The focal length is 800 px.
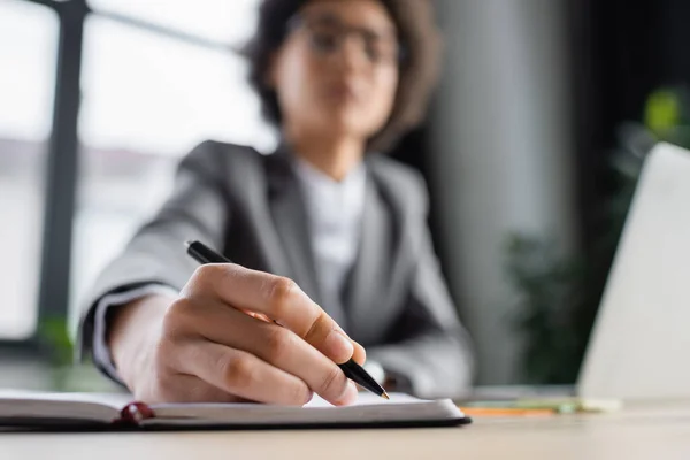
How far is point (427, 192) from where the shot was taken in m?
3.19

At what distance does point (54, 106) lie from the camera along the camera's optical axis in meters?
2.59

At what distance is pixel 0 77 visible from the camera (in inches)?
97.7

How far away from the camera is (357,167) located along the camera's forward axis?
5.65 ft

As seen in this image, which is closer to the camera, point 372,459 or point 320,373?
point 372,459

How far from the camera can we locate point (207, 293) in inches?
21.2

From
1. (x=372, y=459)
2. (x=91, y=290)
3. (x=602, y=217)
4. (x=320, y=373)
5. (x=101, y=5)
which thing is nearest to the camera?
(x=372, y=459)

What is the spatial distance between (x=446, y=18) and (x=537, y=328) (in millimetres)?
1369

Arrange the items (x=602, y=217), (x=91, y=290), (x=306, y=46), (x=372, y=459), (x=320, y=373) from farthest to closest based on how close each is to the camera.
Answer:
(x=602, y=217), (x=306, y=46), (x=91, y=290), (x=320, y=373), (x=372, y=459)

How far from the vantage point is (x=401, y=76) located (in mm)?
1916

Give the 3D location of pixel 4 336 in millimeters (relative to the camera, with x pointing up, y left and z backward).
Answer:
(-330, 1058, -2475)

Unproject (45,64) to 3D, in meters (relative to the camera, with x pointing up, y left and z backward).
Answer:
(0.53, 0.96, -2.55)

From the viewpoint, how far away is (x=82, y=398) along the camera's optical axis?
0.49 m

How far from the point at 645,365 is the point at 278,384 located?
61 centimetres

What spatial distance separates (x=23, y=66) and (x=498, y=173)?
179 centimetres

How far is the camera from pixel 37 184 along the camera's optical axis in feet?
8.43

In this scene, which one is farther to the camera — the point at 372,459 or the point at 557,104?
the point at 557,104

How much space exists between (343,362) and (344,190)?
111 centimetres

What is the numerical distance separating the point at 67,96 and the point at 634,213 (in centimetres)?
205

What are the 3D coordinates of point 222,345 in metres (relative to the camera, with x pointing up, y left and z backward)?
(-0.08, 0.08, -0.54)

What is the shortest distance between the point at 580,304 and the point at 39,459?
8.80ft

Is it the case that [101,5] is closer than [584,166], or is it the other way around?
[101,5]

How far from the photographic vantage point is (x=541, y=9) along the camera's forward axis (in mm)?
3332
